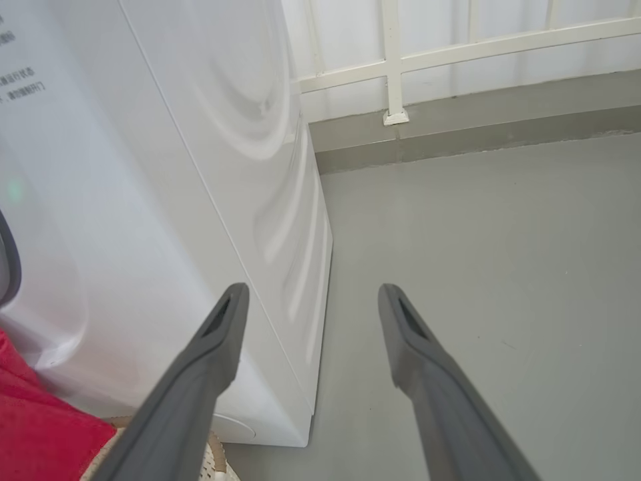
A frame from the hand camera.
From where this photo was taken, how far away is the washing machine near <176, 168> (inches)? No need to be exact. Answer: Around 8 in.
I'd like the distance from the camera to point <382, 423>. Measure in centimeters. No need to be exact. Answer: Around 45 cm.
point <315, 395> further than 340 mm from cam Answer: Yes.
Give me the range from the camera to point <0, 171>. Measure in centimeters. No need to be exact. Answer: Around 20 cm.
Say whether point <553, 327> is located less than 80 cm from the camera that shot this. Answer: Yes.
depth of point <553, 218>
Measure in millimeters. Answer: Around 719 mm.
